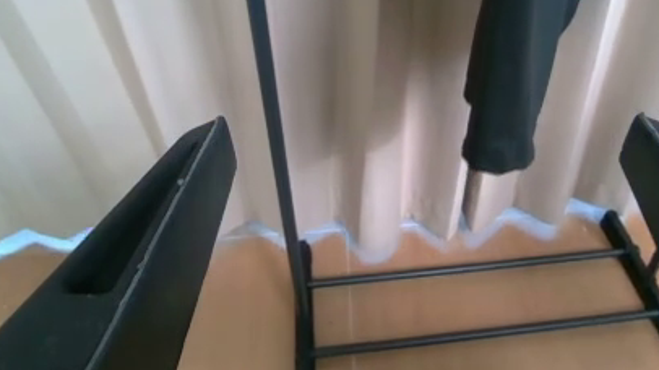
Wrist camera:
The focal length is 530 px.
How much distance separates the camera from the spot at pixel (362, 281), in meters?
1.207
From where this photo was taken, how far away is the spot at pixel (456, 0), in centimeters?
86.4
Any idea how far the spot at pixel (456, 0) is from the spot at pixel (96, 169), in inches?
32.0
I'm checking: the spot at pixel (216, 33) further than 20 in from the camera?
Yep
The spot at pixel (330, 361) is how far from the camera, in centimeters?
108.4
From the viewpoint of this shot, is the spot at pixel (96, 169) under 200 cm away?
Yep
